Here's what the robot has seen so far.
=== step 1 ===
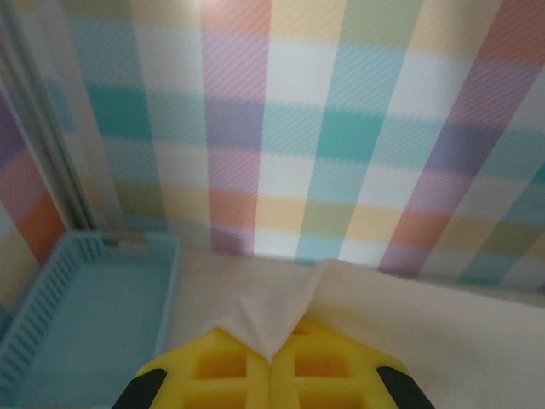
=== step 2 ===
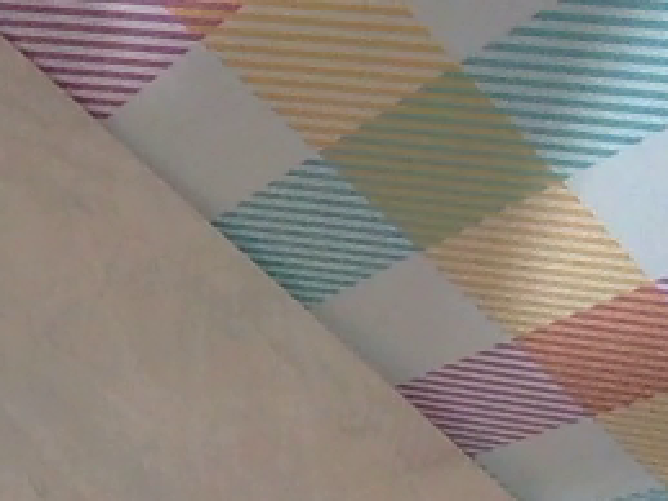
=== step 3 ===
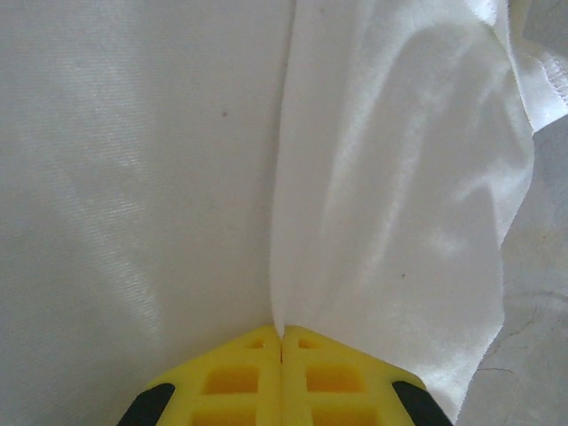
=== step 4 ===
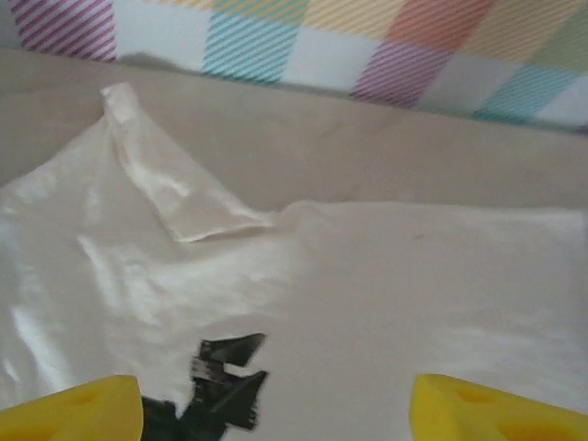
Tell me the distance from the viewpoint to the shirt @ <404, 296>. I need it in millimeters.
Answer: 437 mm
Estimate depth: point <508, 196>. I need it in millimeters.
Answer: 534 mm
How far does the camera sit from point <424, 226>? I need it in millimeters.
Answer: 479 mm
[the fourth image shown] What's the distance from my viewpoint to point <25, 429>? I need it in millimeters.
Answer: 69 mm
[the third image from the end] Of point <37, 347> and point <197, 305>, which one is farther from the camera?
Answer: point <197, 305>
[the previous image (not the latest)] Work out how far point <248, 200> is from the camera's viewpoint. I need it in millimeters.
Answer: 92 mm
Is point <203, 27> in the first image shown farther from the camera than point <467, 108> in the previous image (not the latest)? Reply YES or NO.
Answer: YES
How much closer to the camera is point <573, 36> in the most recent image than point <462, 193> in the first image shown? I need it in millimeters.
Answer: 76 mm
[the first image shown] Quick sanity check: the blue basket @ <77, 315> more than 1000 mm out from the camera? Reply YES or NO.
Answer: NO
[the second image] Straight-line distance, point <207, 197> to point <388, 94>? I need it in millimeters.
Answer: 122 mm
